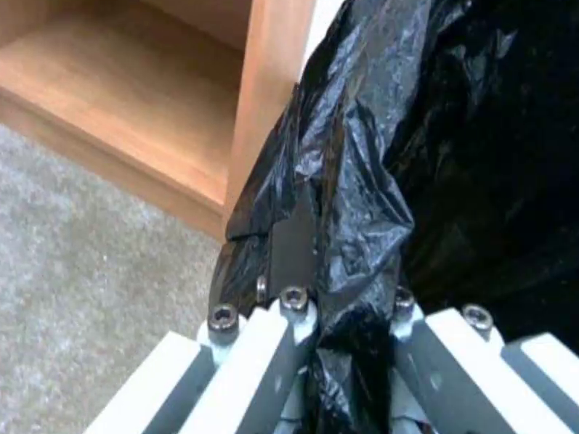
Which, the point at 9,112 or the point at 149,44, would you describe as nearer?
the point at 9,112

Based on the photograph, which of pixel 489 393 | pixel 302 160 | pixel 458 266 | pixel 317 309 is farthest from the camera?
pixel 458 266

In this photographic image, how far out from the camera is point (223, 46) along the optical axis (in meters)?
0.68

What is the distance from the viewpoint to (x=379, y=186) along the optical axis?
0.344 ft

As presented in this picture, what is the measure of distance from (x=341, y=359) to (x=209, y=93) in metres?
0.54

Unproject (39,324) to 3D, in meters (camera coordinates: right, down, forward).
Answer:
(-0.274, 0.088, 0.389)

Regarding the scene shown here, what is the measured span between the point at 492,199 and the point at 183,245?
0.39 metres

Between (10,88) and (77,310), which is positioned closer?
(77,310)

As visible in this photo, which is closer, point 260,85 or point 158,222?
point 260,85

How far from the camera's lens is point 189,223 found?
508 millimetres

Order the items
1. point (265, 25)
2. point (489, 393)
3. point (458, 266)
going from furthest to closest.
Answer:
point (265, 25) → point (458, 266) → point (489, 393)

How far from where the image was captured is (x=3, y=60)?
497 millimetres

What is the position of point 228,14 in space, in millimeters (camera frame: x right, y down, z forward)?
(-114, -285, 664)

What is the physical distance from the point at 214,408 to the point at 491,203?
191 mm

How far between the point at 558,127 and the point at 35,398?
456mm

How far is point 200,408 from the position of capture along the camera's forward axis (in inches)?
2.70

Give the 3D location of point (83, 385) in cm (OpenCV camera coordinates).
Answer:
(-21.3, 13.0, 36.7)

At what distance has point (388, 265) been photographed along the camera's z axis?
0.10 metres

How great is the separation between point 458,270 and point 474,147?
5.9 cm

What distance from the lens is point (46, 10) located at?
0.56 m

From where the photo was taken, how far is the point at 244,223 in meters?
0.15

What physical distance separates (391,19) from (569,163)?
132mm

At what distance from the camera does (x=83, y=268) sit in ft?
1.43
